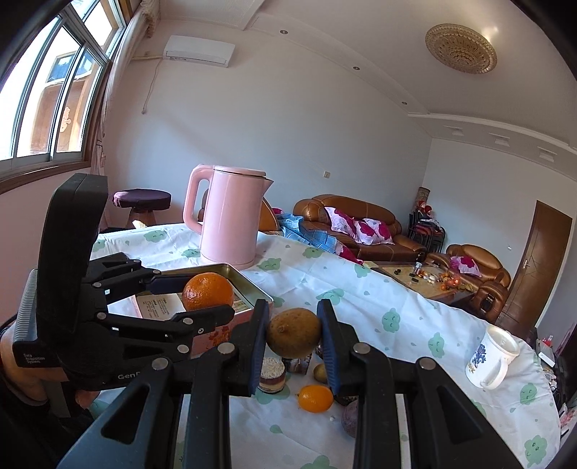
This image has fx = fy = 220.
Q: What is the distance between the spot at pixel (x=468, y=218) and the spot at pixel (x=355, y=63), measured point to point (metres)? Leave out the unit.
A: 3.3
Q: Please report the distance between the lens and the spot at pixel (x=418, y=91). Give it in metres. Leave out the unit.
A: 2.3
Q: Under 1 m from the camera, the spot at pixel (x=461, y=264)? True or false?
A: False.
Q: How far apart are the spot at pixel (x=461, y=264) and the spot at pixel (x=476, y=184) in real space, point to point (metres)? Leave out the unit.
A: 1.8
